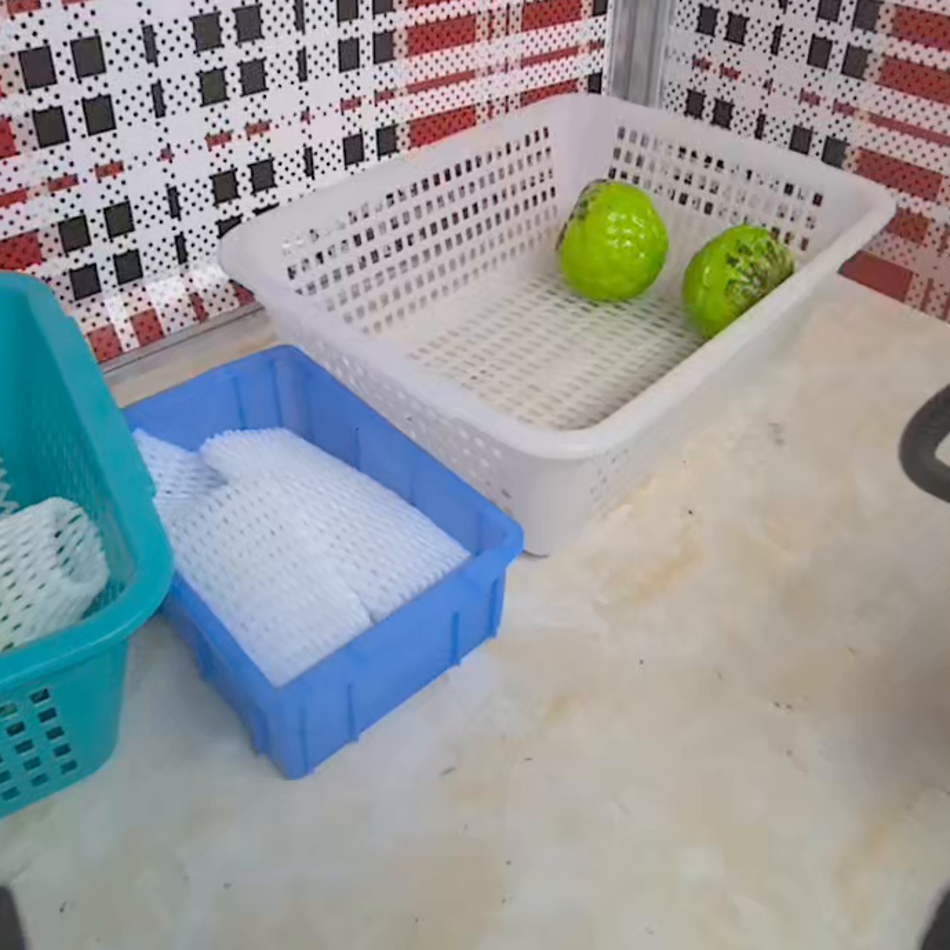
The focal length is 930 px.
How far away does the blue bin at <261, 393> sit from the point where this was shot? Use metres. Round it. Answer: 0.51m.
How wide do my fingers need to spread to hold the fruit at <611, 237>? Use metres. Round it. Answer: I'd say 0.07m.
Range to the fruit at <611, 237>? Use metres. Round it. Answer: Somewhere near 0.62m.
